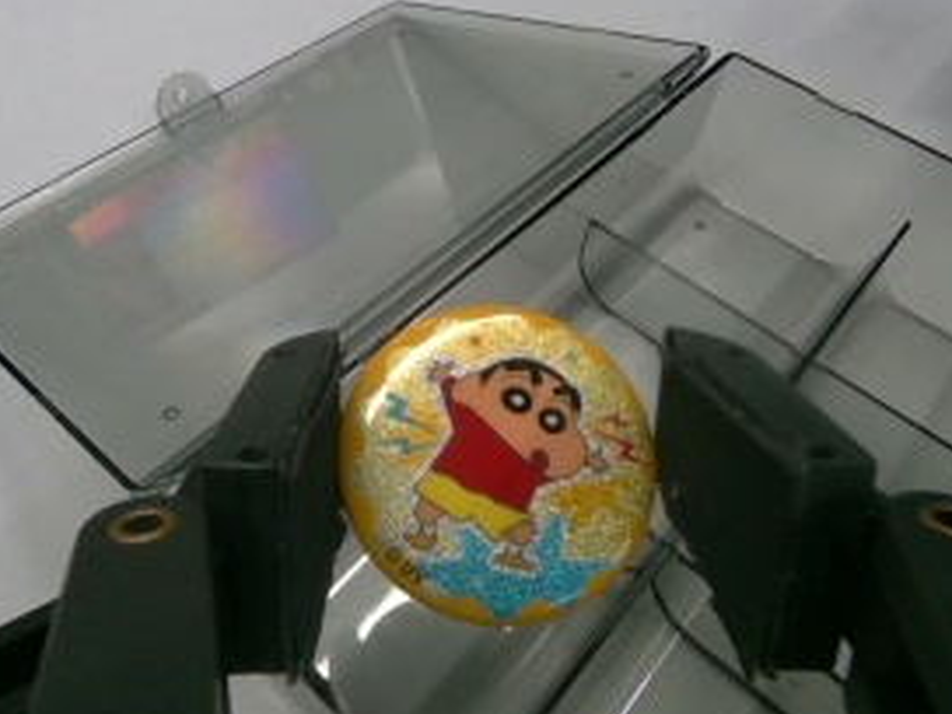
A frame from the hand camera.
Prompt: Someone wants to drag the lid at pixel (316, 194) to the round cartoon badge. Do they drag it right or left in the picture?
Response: Right.

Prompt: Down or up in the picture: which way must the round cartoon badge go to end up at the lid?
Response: Up.

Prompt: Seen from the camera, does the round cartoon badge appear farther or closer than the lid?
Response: Closer.

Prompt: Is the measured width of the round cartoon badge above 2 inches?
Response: No.

